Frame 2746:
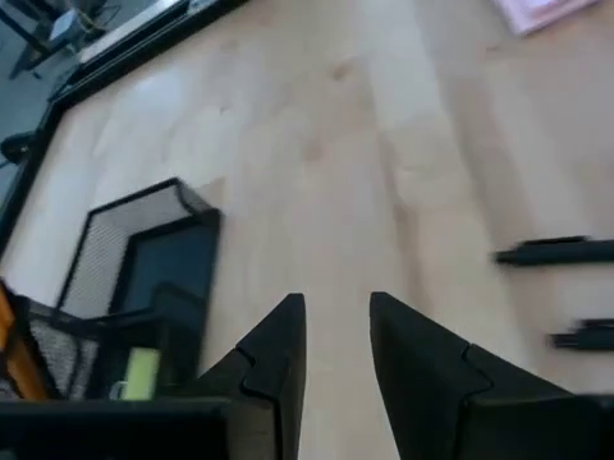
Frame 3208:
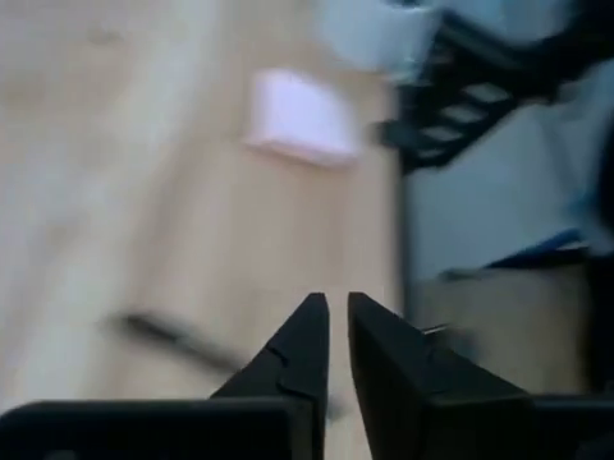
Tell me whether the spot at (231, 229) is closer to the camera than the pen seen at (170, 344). no
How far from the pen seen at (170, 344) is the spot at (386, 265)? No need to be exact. Just about 166 mm.
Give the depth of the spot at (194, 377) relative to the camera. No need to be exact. About 225 mm.
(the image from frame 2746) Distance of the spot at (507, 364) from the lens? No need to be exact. The camera is 67 mm from the spot at (507, 364).
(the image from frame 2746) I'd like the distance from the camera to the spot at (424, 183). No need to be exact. I'd say 259 mm.
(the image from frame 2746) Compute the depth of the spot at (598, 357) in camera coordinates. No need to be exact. I'd say 176 mm.
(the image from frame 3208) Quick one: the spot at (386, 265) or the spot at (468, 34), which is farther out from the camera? The spot at (468, 34), by depth.
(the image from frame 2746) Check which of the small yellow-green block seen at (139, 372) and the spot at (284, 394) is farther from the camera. The small yellow-green block seen at (139, 372).
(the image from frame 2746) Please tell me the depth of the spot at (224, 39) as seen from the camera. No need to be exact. Close to 492 mm.
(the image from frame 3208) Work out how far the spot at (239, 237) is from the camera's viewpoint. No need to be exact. The depth is 275 mm.
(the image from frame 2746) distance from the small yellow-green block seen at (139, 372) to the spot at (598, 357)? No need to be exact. Roughly 237 mm.
